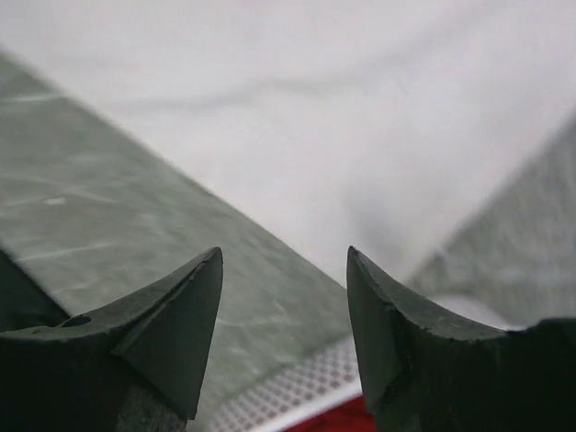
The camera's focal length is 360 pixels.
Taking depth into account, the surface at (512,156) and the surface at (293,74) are 0.176 m apart.
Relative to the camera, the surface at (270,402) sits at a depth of 0.306 m.
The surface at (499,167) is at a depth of 0.272 m.
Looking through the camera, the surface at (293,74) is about 0.257 m away.
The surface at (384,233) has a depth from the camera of 0.296 m.
